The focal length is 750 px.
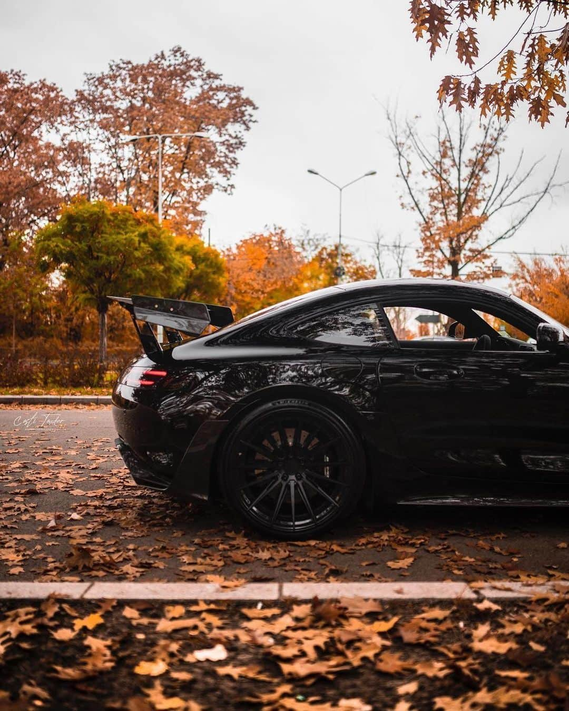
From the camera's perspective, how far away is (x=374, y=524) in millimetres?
4691

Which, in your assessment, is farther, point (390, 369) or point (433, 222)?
point (433, 222)

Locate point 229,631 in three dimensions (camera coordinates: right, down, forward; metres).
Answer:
(-0.22, 1.11, 3.02)

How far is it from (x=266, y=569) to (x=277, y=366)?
1.17 metres

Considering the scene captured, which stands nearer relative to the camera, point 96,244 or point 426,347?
point 426,347

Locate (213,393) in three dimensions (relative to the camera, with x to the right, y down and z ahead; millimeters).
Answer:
(-412, 219, 4363)

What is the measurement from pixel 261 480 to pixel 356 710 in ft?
6.43

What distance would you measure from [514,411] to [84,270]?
1609 cm

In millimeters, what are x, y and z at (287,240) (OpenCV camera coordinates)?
(239, -8043, 52438)

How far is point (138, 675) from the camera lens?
264 centimetres

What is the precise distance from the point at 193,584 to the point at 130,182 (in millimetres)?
32644

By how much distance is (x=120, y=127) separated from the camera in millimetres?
33469

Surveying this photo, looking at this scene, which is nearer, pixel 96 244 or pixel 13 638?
pixel 13 638

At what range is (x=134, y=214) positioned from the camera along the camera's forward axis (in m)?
21.5

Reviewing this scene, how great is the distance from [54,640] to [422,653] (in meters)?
1.41

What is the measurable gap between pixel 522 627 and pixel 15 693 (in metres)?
1.92

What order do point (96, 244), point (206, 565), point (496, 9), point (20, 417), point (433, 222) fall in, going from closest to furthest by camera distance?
point (206, 565) → point (496, 9) → point (20, 417) → point (96, 244) → point (433, 222)

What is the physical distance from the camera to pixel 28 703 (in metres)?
2.42

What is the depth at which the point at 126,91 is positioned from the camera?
33750 mm

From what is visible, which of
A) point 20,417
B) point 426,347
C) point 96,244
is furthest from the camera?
point 96,244

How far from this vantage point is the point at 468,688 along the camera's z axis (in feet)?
8.39

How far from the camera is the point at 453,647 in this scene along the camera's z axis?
283 cm

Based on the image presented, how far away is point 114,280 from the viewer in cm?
1928
